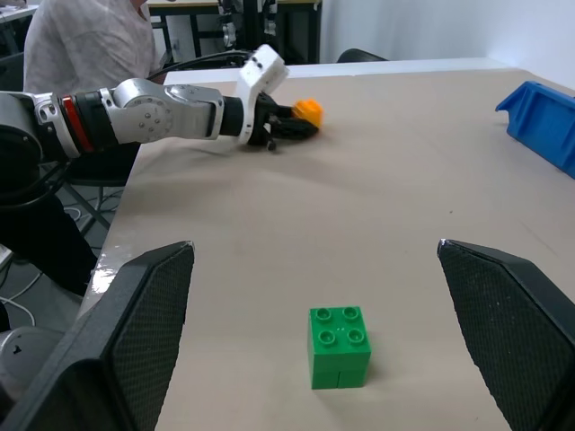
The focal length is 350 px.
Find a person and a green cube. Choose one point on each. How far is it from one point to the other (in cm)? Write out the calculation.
Person: pixel (81, 41), depth ≈ 86.6 cm
Green cube: pixel (339, 345), depth ≈ 18.3 cm
Difference in the image plane ≈ 72.4 cm
Depth difference = 86.6 − 18.3 = 68.3 cm
Total distance = √(difference in the image plane² + depth difference²) = √(72.4² + 68.3²) = 99.5 cm
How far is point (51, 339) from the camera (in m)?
0.36
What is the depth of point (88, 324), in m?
0.06
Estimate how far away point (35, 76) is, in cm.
87.9
